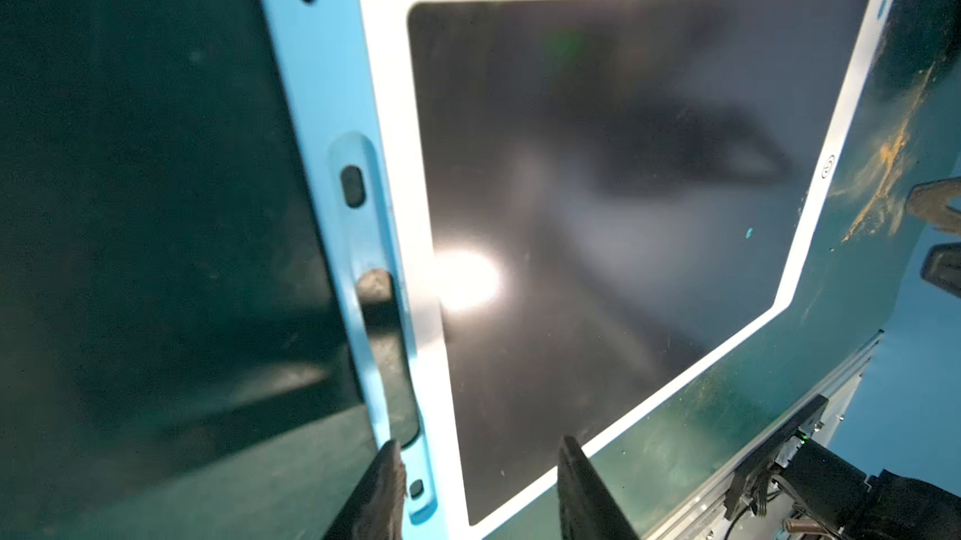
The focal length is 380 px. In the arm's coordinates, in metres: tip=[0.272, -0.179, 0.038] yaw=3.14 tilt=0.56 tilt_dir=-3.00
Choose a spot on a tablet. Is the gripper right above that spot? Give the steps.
Tablet: at (571, 111)
Spot straight below the gripper: (437, 373)
Error right in the image ≈ 0.044 m
Error up in the image ≈ 0.069 m
Image right, in the arm's axes = (cos(yaw), sin(yaw)) = (cos(3.14), sin(3.14)) = (-1.000, 0.002)
Image up, in the arm's axes = (-sin(yaw), cos(yaw)) = (-0.002, -1.000)
Move = error right × image right + error up × image up = 0.044 × (-1.000, 0.002) + 0.069 × (-0.002, -1.000) = (-0.044, -0.069) m
Goal = tip + move = (0.272, -0.179) + (-0.044, -0.069) = (0.228, -0.248) m
Distance to move = √((-0.044)² + (-0.069)²) = 0.082 m
Lined up (within 0.02 m)? 0.082 ≥ 0.02, so no
